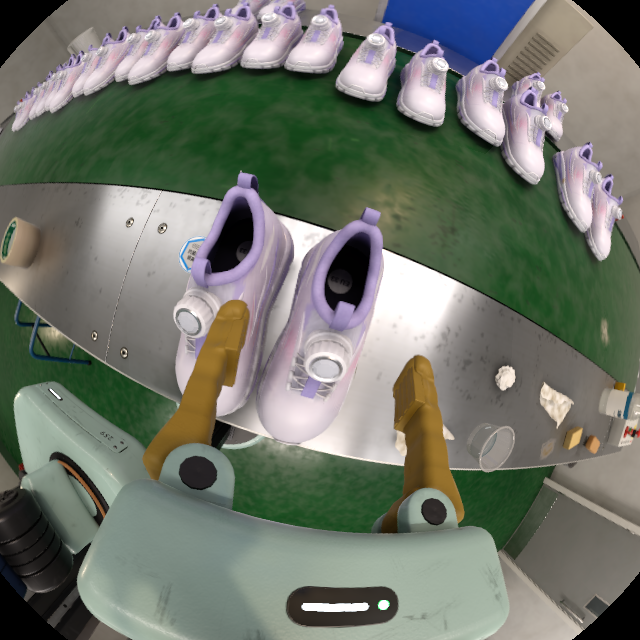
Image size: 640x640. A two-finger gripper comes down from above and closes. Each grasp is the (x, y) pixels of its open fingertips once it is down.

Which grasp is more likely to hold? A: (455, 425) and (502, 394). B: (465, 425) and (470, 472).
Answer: B

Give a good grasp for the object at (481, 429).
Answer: [[462, 449], [503, 422]]

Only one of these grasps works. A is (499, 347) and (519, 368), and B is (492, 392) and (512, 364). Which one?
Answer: B

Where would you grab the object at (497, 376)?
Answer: [[497, 396], [506, 358]]

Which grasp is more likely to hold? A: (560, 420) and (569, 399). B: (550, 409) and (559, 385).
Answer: B

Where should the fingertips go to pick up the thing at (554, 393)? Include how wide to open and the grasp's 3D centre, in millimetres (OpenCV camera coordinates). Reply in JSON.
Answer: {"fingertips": [[551, 408], [558, 386]], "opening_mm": 44, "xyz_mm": [441, 145, 292]}

